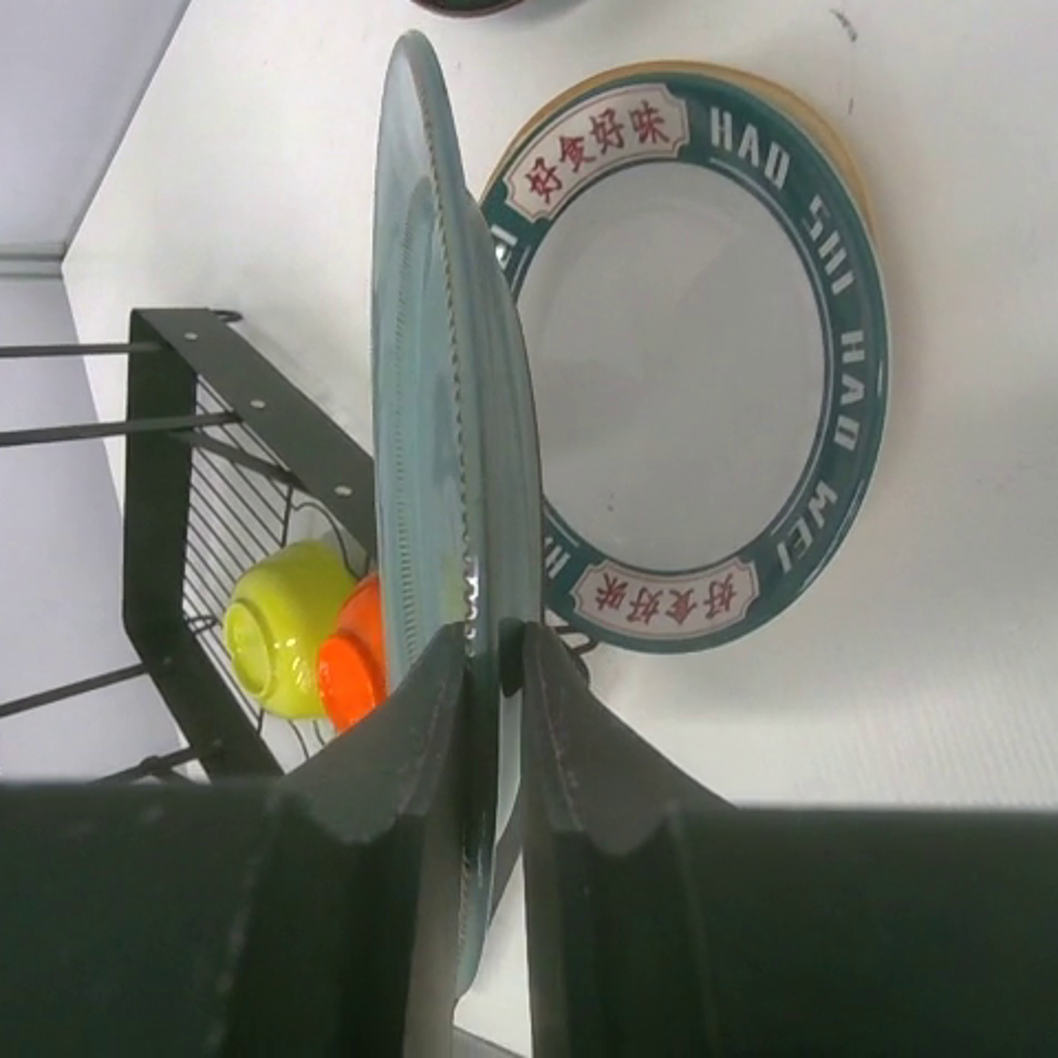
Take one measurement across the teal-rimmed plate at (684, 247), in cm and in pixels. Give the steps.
Actual span ≈ 18.7 cm
Edge pixels: (652, 65), (746, 632)
Apparent span = √((746 − 652)² + (632 − 65)²) = 575 px
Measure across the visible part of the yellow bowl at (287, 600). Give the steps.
Actual span ≈ 10.0 cm
Edge pixels: (263, 708), (302, 543)
Apparent span = √((302 − 263)² + (708 − 543)²) = 170 px
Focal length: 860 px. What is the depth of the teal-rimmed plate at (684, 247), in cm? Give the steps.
Distance = focal length × actual span ÷ apparent span = 860 × 18.7 ÷ 575 = 28.0 cm
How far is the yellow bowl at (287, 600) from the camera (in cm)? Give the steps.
Distance = focal length × actual span ÷ apparent span = 860 × 10.0 ÷ 170 = 50.6 cm
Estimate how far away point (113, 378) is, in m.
0.831
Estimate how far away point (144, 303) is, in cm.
73.2
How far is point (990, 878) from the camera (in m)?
0.032
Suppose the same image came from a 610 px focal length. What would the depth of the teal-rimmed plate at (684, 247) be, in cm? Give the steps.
Distance = focal length × actual span ÷ apparent span = 610 × 18.7 ÷ 575 = 19.8 cm
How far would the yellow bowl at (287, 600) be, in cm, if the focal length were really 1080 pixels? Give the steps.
Distance = focal length × actual span ÷ apparent span = 1080 × 10.0 ÷ 170 = 63.5 cm
